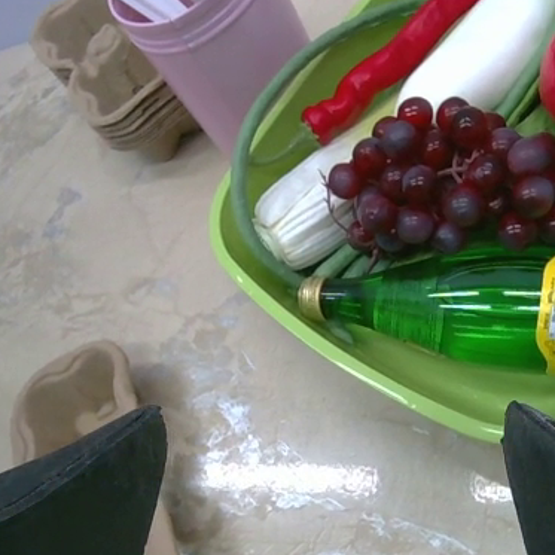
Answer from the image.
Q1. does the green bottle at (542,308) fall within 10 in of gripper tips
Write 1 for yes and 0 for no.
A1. 1

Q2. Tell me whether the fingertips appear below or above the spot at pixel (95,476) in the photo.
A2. The fingertips appear above the spot at pixel (95,476) in the photo.

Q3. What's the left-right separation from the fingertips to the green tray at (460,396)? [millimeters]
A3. Approximately 74 mm right.

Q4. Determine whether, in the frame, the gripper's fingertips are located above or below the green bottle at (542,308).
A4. In the frame, the gripper's fingertips are below the green bottle at (542,308).

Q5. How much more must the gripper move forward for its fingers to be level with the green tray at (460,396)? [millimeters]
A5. 117 mm ahead.

